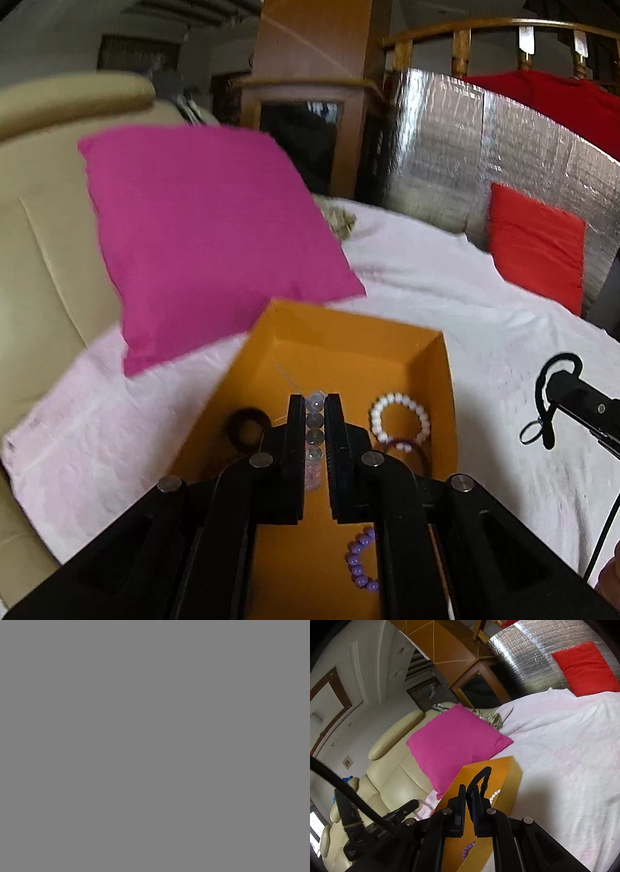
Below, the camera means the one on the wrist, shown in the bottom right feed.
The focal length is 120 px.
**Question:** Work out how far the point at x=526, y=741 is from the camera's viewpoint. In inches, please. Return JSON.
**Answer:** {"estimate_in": 16.0}

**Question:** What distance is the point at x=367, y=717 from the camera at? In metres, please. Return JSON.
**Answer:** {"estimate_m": 2.848}

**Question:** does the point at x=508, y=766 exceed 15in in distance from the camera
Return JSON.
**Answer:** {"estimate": false}

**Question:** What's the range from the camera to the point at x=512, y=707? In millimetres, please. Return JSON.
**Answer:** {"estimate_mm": 544}

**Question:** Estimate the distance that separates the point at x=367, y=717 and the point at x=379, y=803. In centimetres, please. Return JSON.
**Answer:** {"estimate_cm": 395.5}

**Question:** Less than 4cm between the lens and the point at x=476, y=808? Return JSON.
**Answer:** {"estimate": false}

